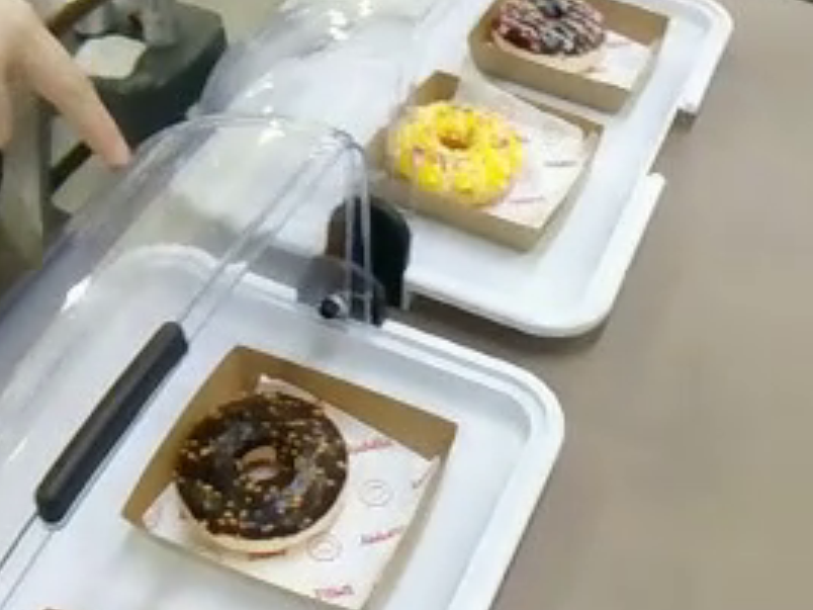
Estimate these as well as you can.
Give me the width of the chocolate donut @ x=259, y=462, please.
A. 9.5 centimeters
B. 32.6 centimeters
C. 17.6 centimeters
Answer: A.
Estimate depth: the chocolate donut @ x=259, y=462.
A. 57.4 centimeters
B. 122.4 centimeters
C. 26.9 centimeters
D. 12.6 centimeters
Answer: A.
